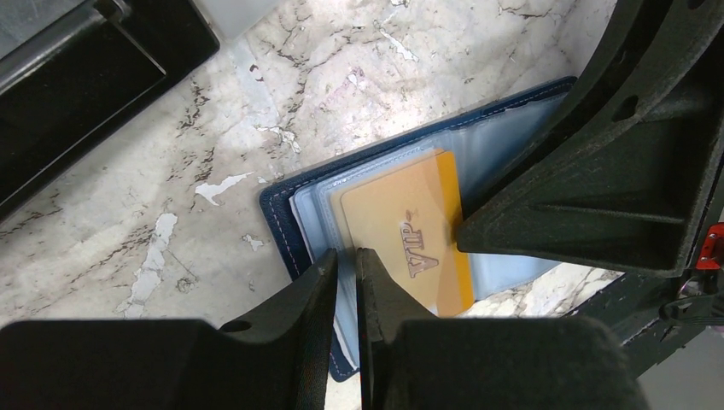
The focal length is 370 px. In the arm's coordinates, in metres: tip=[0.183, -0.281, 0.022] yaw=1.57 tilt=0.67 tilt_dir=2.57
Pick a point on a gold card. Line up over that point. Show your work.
Gold card: at (403, 213)
Where the gripper would land: (336, 243)
Gap right in the image ≈ 0.028 m
Gap up in the image ≈ 0.013 m
Image right, in the arm's axes = (cos(yaw), sin(yaw)) = (cos(1.57), sin(1.57)) = (0.001, 1.000)
Image up, in the arm's axes = (-sin(yaw), cos(yaw)) = (-1.000, 0.001)
Move = gap right * image right + gap up * image up = 0.028 * (0.001, 1.000) + 0.013 * (-1.000, 0.001) = (-0.013, 0.028) m
Target = tip + move = (0.183, -0.281) + (-0.013, 0.028) = (0.170, -0.253) m
Length of the move = sqrt((-0.013)^2 + 0.028^2) = 0.031 m
Lined up before the move (within 0.02 m)? 0.031 >= 0.02, so no
